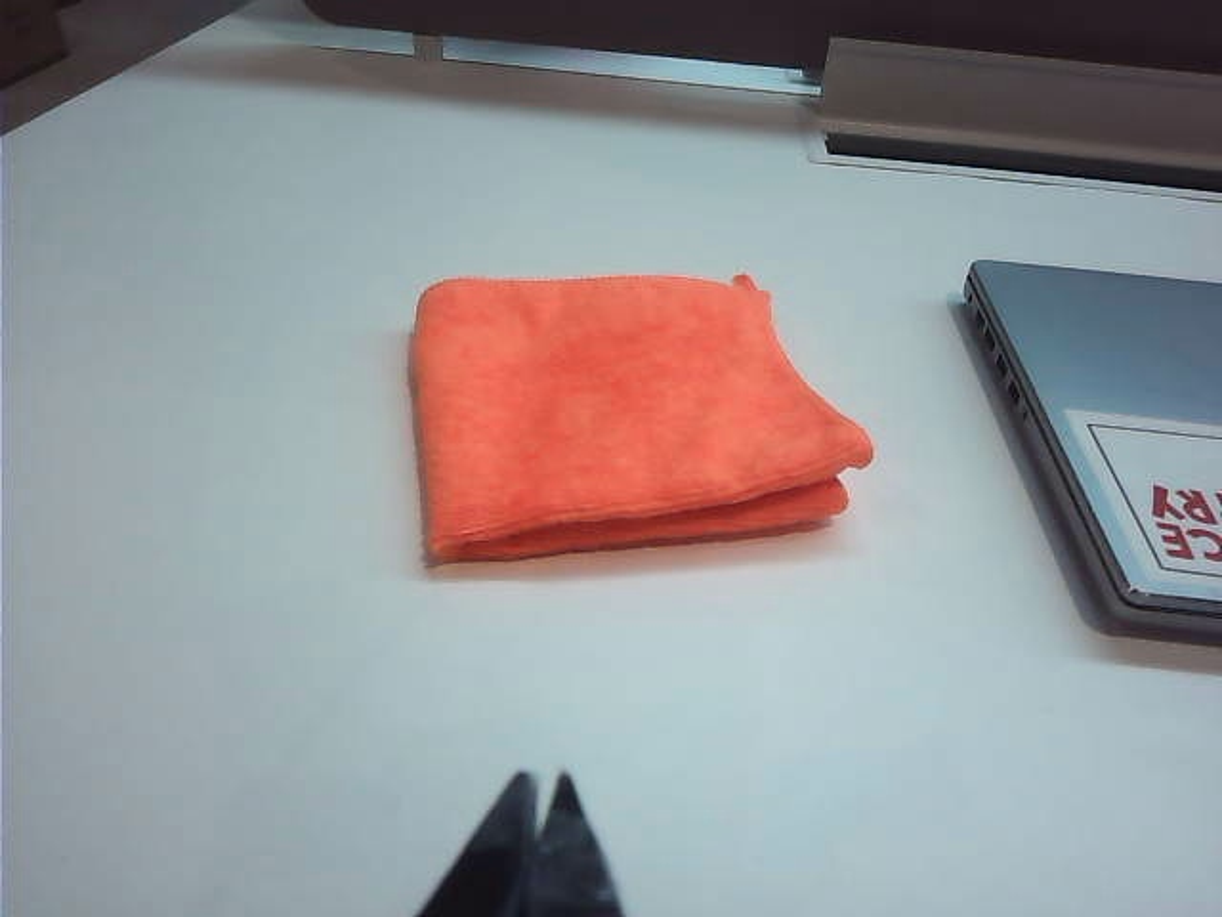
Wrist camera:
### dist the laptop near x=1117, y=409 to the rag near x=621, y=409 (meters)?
It comes to 0.194m.

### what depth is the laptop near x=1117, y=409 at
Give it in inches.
Around 13.3in.

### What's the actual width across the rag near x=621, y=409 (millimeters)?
My estimate is 152mm.

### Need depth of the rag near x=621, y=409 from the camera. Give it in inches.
Estimated at 12.4in.

